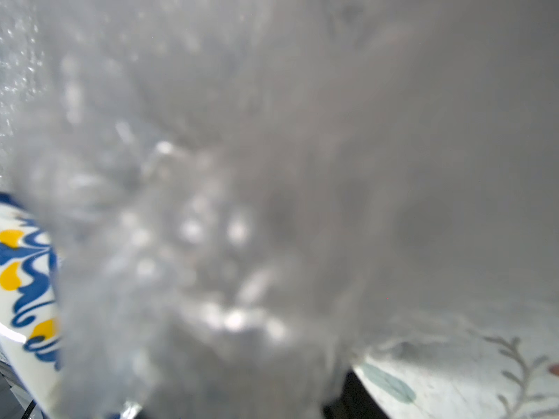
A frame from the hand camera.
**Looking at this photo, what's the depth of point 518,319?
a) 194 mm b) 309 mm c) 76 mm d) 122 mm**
c) 76 mm

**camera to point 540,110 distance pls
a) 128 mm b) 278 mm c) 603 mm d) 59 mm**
d) 59 mm

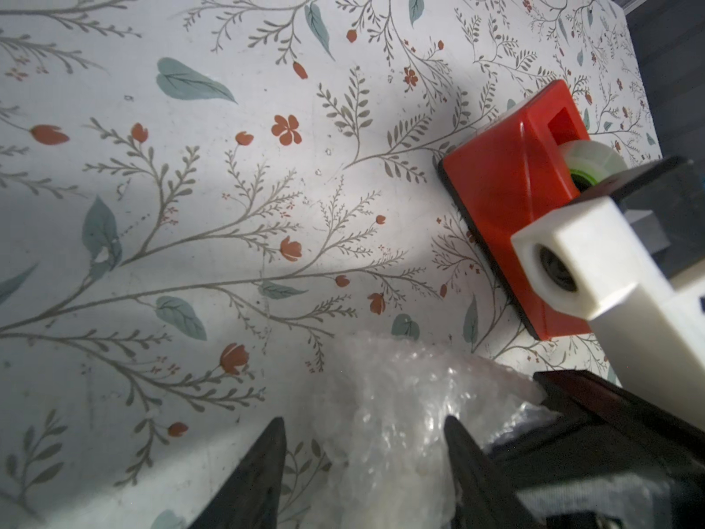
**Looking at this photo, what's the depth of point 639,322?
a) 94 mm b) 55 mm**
a) 94 mm

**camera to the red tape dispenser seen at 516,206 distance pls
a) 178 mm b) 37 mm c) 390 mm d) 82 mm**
a) 178 mm

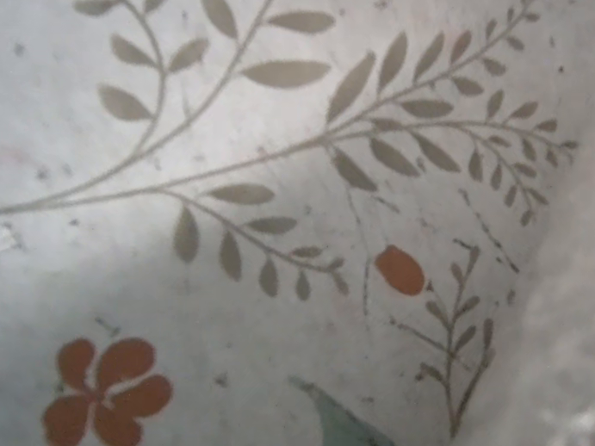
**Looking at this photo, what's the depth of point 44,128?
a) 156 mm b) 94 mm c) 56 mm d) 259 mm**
b) 94 mm

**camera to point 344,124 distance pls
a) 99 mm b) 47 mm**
a) 99 mm

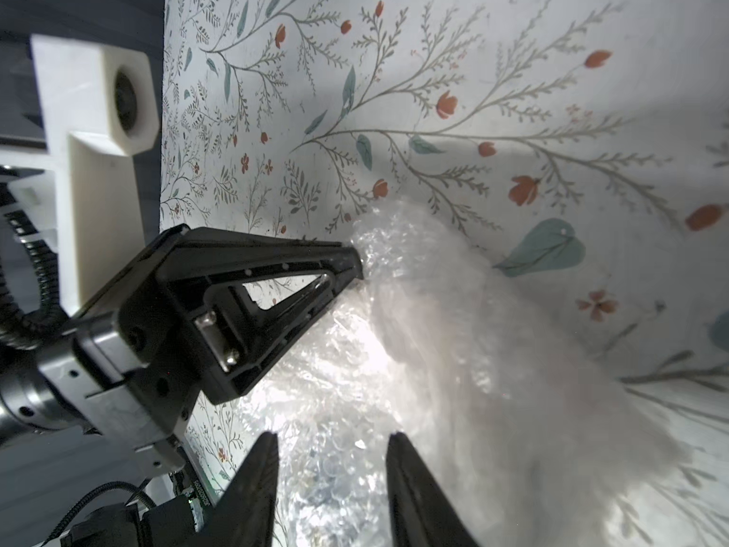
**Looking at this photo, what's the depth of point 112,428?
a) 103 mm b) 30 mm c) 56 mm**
a) 103 mm

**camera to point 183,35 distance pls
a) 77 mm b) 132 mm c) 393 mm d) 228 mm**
c) 393 mm

